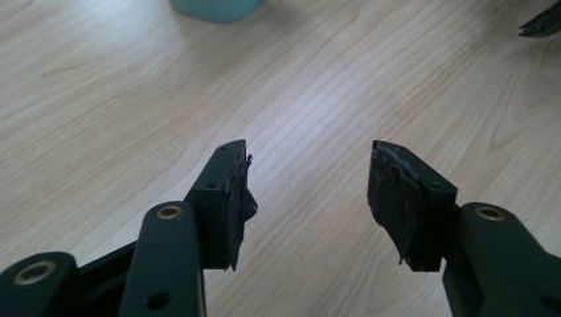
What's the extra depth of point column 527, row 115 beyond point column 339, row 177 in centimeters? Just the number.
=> 2.7
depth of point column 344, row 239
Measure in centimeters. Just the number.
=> 15.3
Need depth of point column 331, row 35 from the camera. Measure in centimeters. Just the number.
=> 20.3
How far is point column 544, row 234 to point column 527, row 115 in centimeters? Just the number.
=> 8.0
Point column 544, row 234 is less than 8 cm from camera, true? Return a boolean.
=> False
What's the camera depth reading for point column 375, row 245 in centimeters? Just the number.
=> 15.3
